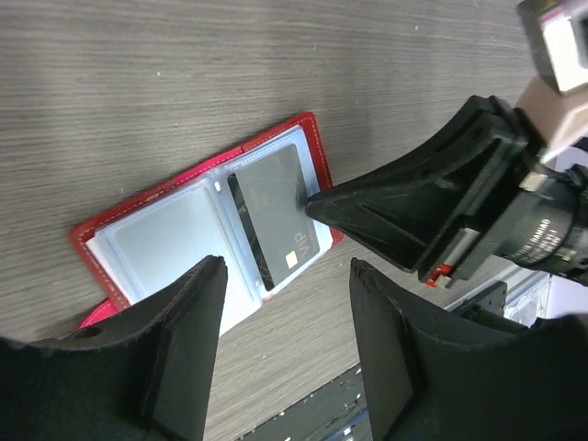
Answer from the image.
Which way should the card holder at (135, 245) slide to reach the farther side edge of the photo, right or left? right
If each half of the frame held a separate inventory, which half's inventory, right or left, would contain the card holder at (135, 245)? left
